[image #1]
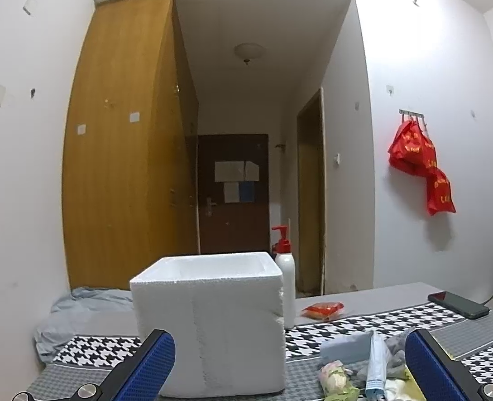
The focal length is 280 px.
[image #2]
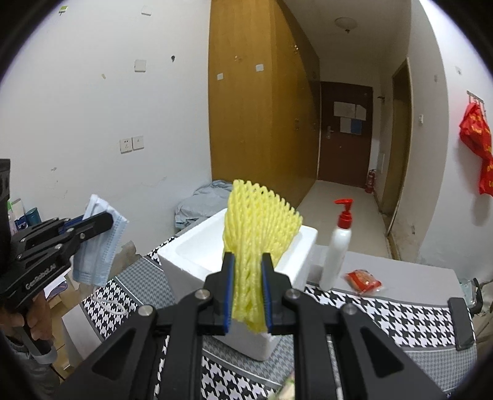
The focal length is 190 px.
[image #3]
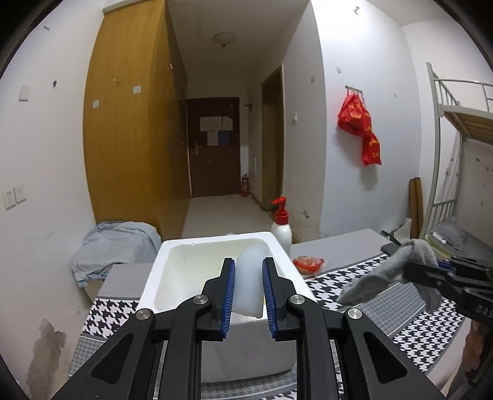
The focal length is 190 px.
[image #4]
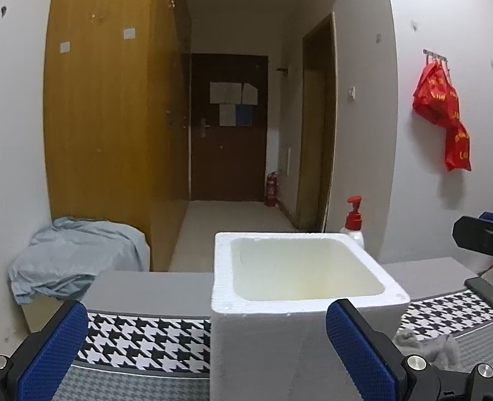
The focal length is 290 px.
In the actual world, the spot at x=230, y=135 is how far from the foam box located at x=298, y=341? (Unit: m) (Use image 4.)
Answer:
3.81
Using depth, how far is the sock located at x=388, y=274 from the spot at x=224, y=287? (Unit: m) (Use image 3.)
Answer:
0.14
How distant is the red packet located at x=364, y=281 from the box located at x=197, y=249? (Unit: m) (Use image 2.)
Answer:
0.35
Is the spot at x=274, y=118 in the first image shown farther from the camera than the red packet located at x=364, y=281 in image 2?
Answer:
Yes
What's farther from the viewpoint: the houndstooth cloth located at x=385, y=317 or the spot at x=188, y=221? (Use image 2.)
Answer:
spot at x=188, y=221
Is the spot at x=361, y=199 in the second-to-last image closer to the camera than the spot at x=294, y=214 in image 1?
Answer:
Yes
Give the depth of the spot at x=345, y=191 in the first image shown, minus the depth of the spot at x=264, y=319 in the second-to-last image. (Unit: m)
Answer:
1.75
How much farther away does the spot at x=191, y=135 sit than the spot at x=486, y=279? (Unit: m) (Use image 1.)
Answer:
1.92
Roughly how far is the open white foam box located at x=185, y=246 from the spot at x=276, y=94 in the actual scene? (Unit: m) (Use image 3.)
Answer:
2.60
